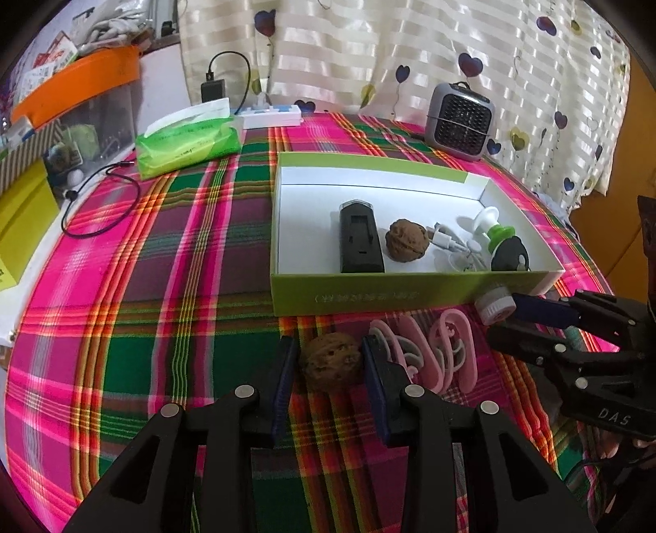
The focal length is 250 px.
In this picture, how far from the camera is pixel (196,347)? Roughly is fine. 12 cm
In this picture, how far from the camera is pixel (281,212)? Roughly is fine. 20 cm
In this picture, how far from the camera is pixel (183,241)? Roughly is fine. 17 cm
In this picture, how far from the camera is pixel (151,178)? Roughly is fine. 23 cm
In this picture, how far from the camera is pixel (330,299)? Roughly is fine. 13 cm
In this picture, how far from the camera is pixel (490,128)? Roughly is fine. 32 cm
